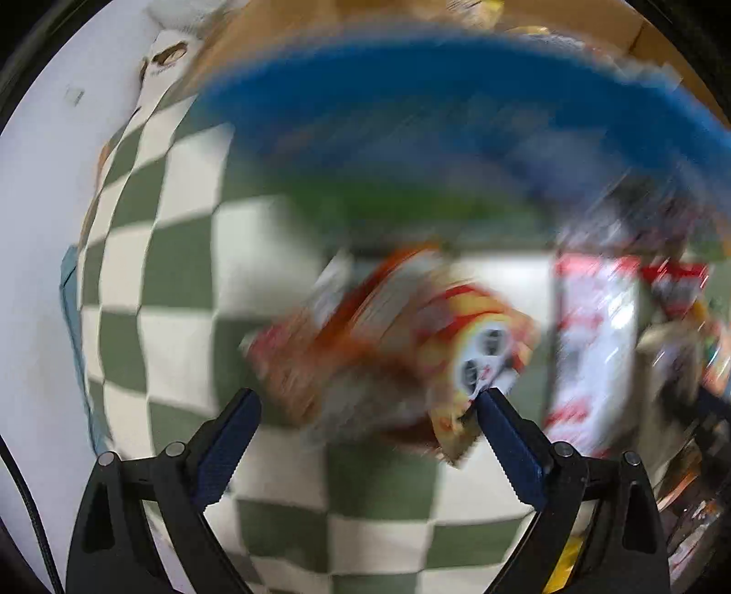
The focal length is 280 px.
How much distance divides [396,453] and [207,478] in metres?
0.097

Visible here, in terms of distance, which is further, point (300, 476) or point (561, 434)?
point (300, 476)

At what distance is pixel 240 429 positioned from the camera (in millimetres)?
89

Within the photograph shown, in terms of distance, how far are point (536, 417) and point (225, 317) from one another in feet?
0.574

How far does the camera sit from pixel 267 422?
14.2cm

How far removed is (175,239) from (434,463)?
0.683 ft

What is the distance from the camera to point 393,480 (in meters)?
0.130

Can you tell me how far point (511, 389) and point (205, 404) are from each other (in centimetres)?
17.6

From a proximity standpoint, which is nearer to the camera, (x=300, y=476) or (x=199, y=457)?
(x=199, y=457)

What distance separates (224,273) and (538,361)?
0.567 feet

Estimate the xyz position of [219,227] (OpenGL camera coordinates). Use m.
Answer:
(-0.086, 0.048, -0.147)

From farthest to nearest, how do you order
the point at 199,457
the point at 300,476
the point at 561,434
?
the point at 300,476
the point at 561,434
the point at 199,457

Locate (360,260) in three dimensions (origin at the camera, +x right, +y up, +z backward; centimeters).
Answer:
(-0.2, 2.3, -13.4)

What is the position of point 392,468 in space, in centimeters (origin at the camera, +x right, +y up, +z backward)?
(1.5, -8.5, -13.1)

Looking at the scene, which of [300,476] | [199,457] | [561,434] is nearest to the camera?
[199,457]

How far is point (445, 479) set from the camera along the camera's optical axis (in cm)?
12.5

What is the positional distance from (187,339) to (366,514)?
153 millimetres

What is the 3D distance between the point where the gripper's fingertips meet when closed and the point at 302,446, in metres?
0.054

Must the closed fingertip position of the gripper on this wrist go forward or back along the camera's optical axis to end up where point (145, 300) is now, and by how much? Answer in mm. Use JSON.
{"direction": "forward", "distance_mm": 28}

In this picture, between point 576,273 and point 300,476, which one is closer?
point 576,273

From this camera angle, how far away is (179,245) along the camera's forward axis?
0.153m

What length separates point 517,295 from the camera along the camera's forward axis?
11.7cm

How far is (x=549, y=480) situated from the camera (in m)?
0.055

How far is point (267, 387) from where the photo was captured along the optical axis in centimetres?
14.0

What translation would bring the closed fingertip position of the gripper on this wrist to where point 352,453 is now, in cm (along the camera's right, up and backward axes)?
(-0.6, -4.3, -0.4)

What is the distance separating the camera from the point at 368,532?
0.133 m

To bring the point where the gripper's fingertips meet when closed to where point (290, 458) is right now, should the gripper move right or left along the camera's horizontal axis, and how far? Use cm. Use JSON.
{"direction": "left", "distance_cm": 4.2}
